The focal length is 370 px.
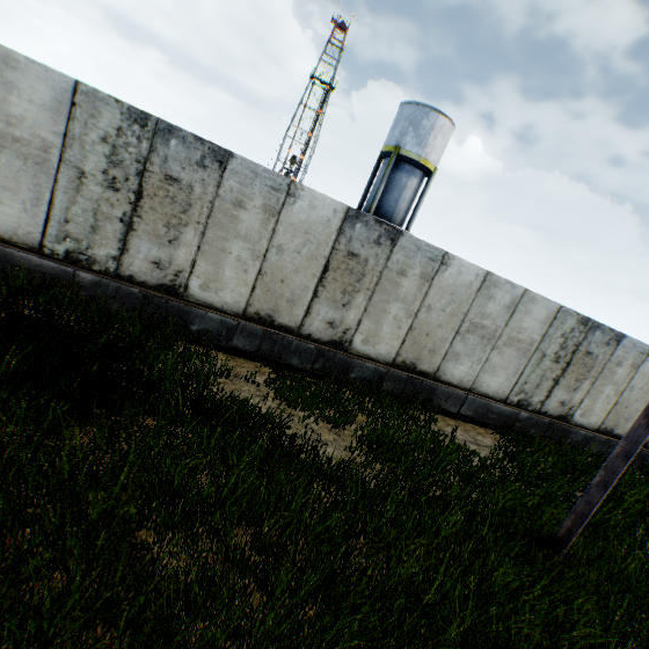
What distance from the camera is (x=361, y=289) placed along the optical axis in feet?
26.5

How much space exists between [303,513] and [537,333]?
26.2 ft

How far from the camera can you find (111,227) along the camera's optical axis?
22.2 ft

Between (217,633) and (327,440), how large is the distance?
148 inches

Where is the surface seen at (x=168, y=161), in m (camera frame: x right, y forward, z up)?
(-2.74, 6.58, 2.87)

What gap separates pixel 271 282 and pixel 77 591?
5.78 meters

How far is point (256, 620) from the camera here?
2.90 metres

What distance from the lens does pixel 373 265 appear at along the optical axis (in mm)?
7972

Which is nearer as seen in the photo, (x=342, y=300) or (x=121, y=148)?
(x=121, y=148)

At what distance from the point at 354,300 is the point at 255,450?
13.9 feet

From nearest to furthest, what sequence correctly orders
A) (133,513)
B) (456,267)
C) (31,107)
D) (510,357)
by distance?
(133,513) → (31,107) → (456,267) → (510,357)

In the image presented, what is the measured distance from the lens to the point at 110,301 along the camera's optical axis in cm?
713

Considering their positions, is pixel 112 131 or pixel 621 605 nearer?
pixel 621 605

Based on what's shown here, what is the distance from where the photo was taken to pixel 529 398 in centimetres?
1012

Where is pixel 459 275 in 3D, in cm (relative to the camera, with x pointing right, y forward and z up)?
(310, 845, 113)

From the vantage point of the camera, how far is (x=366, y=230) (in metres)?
7.68

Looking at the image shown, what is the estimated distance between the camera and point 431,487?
546 centimetres

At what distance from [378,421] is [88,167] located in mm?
7027

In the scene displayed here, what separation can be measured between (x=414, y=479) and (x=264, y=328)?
415 cm

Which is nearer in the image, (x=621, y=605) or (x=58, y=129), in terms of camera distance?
(x=621, y=605)

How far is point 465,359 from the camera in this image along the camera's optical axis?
30.4 ft

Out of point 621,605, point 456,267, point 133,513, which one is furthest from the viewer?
point 456,267

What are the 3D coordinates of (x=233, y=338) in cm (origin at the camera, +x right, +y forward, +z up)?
(-192, 786, -30)
